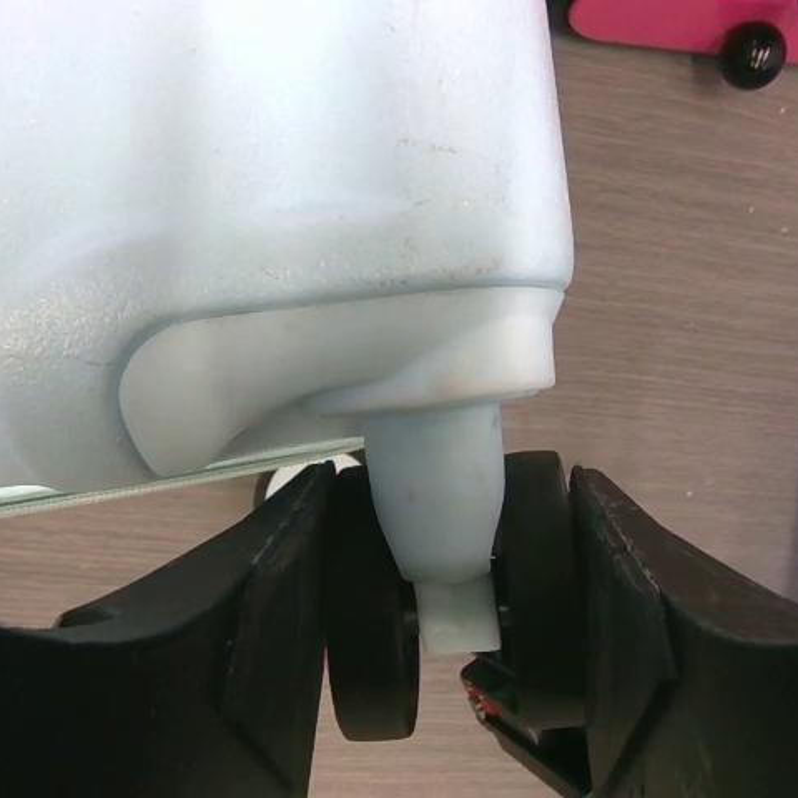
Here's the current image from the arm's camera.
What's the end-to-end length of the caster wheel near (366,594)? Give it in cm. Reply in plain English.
Somewhere around 5.0 cm.
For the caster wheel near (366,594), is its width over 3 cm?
No.
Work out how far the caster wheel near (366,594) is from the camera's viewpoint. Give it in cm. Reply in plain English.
Roughly 12.7 cm.
